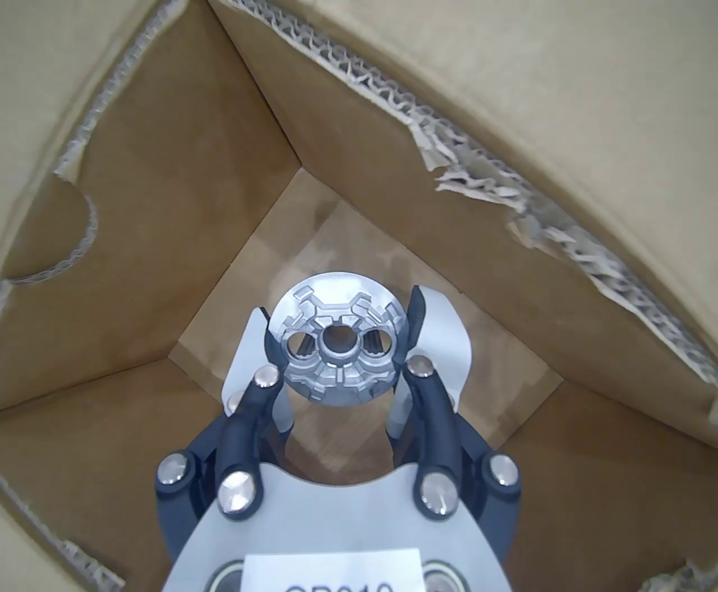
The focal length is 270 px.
Q1. In this image, which is closer: the spot at pixel (x=641, y=148) or the spot at pixel (x=354, y=324)? Format: JSON
A1. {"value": "spot at pixel (x=641, y=148)"}

Q2. How far does the spot at pixel (x=281, y=193) lie from the point of view of this shot (centimeters)? Round it. Format: JSON
A2. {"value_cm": 23}

Q3. Work out how far the spot at pixel (x=96, y=42) is from the camera's viewpoint. (Unit: centimeters) Round it. Format: JSON
A3. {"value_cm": 8}

Q4. From the camera, how far is the spot at pixel (x=638, y=174) (centimeters)? Round it. Format: JSON
A4. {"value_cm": 7}

Q5. checking depth order, the spot at pixel (x=63, y=287) or the spot at pixel (x=86, y=138) nearer the camera? Format: JSON
A5. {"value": "spot at pixel (x=86, y=138)"}

